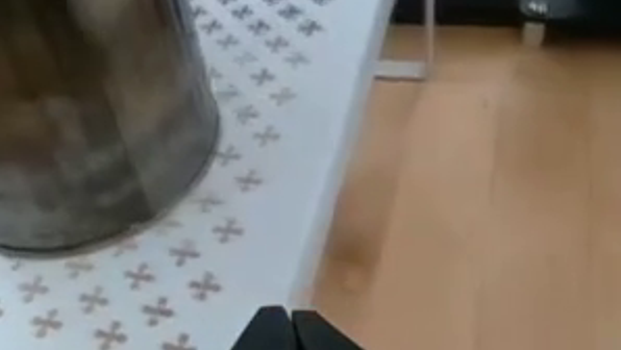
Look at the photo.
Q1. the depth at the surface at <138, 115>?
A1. About 14.2 cm

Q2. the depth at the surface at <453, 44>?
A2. About 44.4 cm

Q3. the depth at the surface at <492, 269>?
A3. About 32.3 cm

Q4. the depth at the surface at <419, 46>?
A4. About 44.4 cm

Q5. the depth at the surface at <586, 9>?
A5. About 41.6 cm

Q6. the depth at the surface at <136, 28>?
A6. About 13.4 cm

